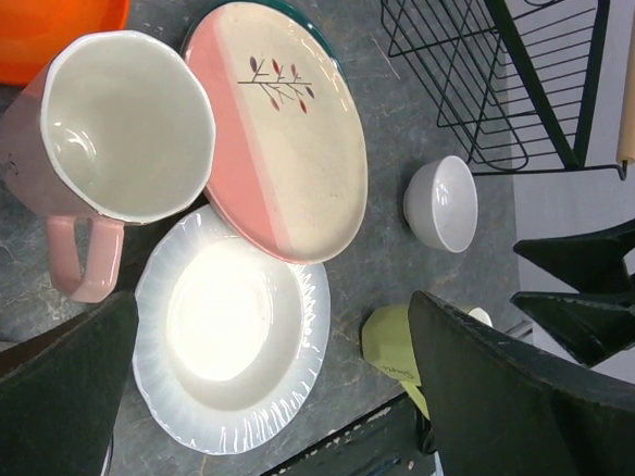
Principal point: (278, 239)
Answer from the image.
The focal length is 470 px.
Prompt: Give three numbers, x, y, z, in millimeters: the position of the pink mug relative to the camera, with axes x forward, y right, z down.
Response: [279, -102, -61]

